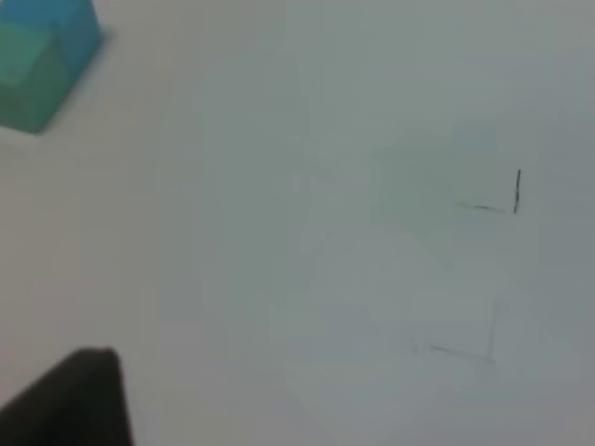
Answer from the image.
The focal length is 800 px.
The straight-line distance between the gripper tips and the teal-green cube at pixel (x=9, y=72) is 0.36 m.
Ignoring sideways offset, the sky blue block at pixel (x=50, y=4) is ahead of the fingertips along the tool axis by 0.35 m.
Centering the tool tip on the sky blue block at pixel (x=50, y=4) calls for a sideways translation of 0.17 m left.
